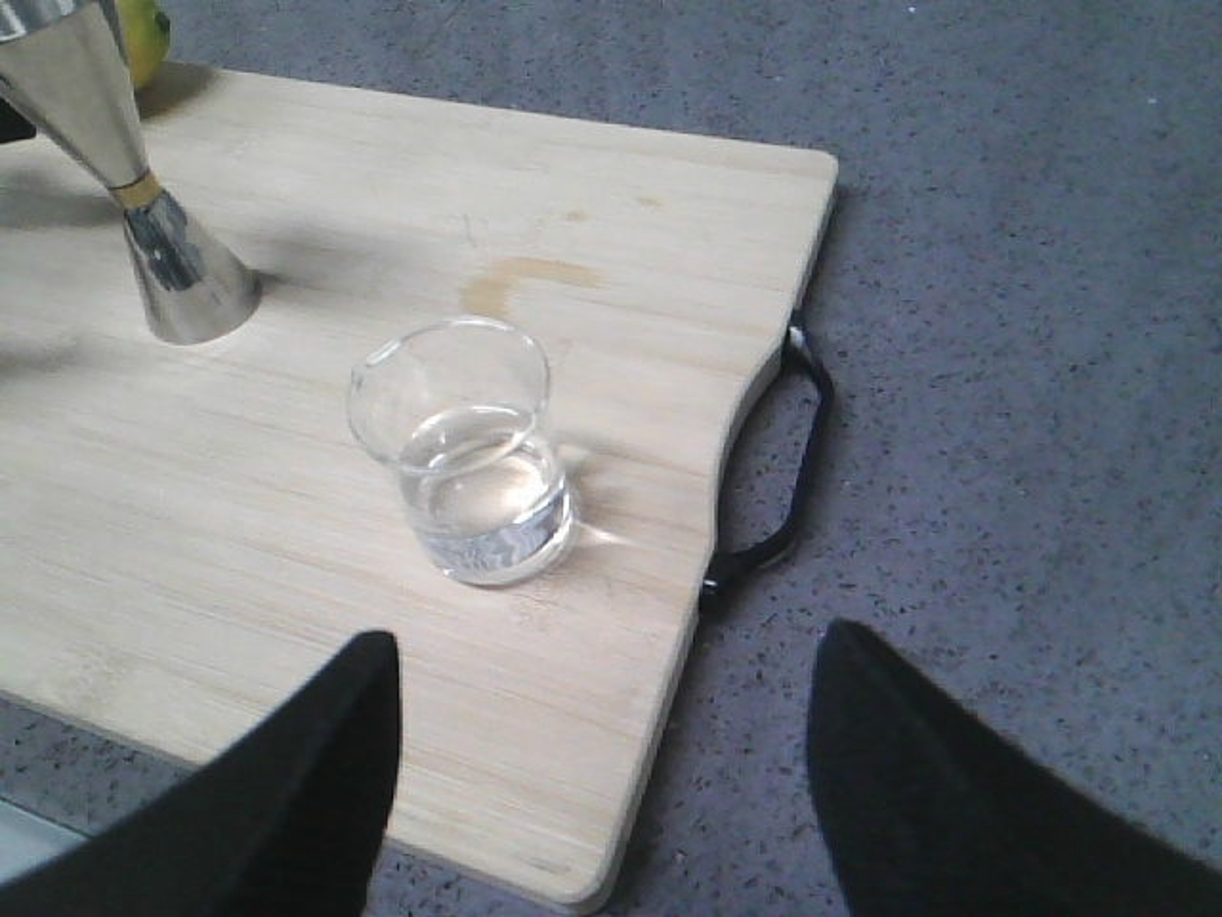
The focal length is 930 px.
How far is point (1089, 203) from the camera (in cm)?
35.5
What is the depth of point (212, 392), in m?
0.316
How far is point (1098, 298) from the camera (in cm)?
32.6
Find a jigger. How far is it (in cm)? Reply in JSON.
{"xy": [65, 77], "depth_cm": 26.1}
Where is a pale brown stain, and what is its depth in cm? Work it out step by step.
Location: (485, 297)
Opposite edges: (462, 302), (576, 263)
Size in the image = √((576 − 462)² + (302 − 263)²) = 120 px
Physical size ≈ 4.3 cm
Depth = focal length × physical size / size in the image = 930 × 4.3 / 120 = 33.3 cm
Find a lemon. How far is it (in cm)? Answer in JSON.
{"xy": [149, 33], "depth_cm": 40.0}
